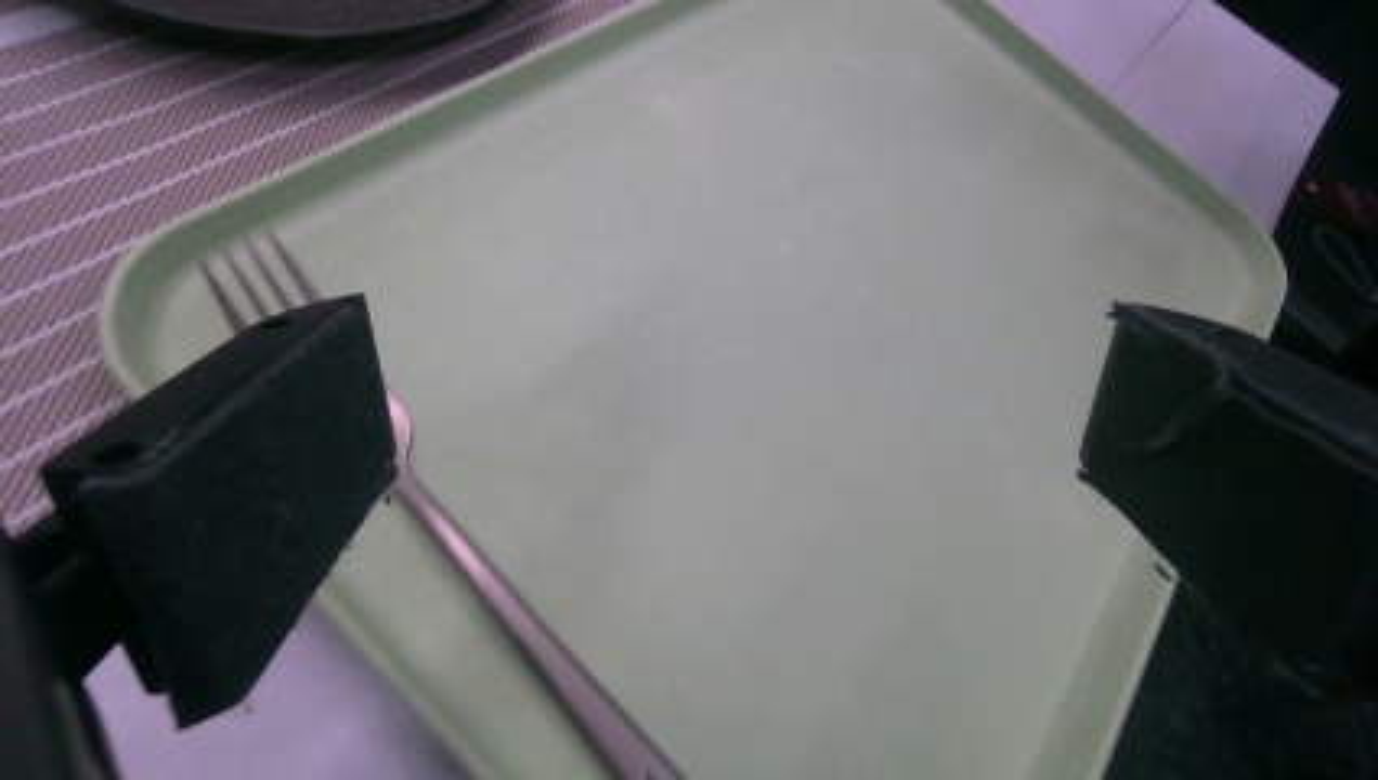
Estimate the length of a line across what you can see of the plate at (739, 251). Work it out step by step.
Physical span: about 27.1 cm
Edge pixels: (429, 107), (1161, 614)
Span in pixels = sqrt((1161 - 429)^2 + (614 - 107)^2) = 890 px
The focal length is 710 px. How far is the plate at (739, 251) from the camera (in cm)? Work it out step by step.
Depth = focal length * physical span / span in pixels = 710 * 27.1 / 890 = 21.6 cm
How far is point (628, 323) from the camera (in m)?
0.21
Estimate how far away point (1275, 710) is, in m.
0.21
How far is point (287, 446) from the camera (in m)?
0.07
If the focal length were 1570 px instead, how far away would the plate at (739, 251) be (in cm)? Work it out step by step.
Depth = focal length * physical span / span in pixels = 1570 * 27.1 / 890 = 47.8 cm
